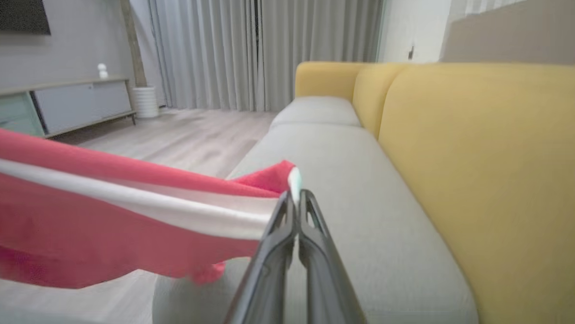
Who's farther from the camera here, the low cabinet at (56,106) or the point at (225,115)?
the point at (225,115)
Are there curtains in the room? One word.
Yes
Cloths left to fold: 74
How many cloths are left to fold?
There are 74 cloths left to fold.
What depth would a depth sensor at the camera report for the point at (269,148) in m?
0.92 metres
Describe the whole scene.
A living room has a long sofa with grey seats and a yellow back on the right, and a low cabinet and a potted plant's trunk on the left. Grey curtains hang at the far end above a pale wood-look floor. In the foreground, a gripper pinches a red and white cloth.
Let me know the depth of the point at (138,66). Measure in m.
2.80 metres
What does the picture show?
A gripper holds a red and white cloth beside a sofa in a living room.
Straight-line distance, the point at (274,81) to the point at (225,115) in m?
0.80 metres
